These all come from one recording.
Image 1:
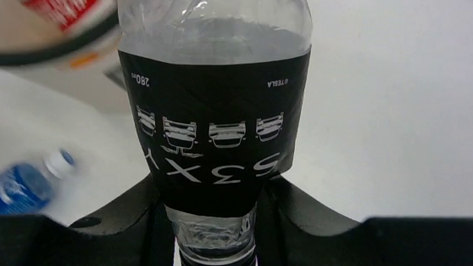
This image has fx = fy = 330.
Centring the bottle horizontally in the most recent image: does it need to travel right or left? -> right
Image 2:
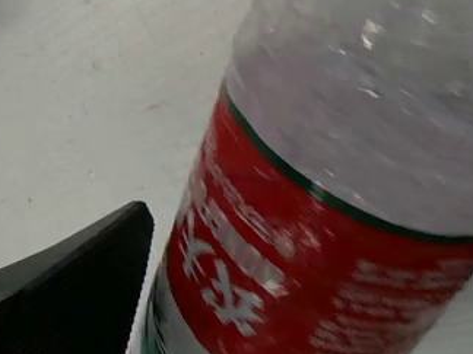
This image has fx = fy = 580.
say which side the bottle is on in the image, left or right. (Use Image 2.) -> right
